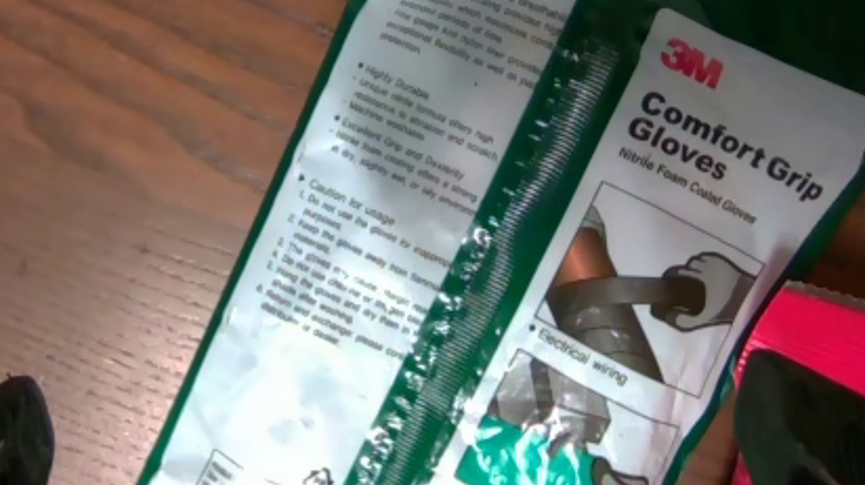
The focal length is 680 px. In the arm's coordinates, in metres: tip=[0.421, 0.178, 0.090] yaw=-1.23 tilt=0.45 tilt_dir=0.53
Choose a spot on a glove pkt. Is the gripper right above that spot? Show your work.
Glove pkt: at (551, 223)
Going straight down, the gripper lands at: (404, 315)
Error right in the picture ≈ 0.036 m
Error up in the picture ≈ 0.024 m
Picture right, in the arm's axes = (cos(yaw), sin(yaw)) = (cos(-1.23), sin(-1.23)) = (0.334, -0.942)
Picture up, in the arm's axes = (-sin(yaw), cos(yaw)) = (0.942, 0.334)
Move = error right × picture right + error up × picture up = 0.036 × (0.334, -0.942) + 0.024 × (0.942, 0.334) = (0.035, -0.026) m
Goal = tip + move = (0.421, 0.178) + (0.035, -0.026) = (0.456, 0.152) m
Length of the move = √(0.035² + (-0.026)²) = 0.044 m
Lined up (within 0.02 m)? 0.044 ≥ 0.02, so no
